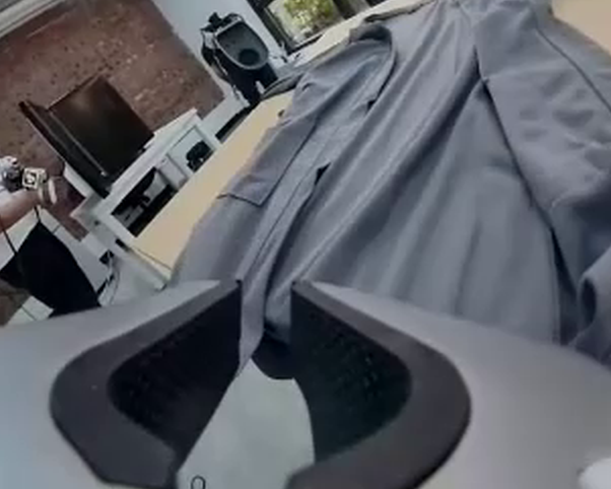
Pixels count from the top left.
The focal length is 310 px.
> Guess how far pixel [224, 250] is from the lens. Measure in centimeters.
35.0 cm.
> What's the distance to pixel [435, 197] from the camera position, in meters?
0.229 m.
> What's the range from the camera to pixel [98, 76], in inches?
45.0 in.
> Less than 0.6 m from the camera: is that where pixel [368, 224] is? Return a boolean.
True
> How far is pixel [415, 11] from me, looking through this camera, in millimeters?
544 mm.
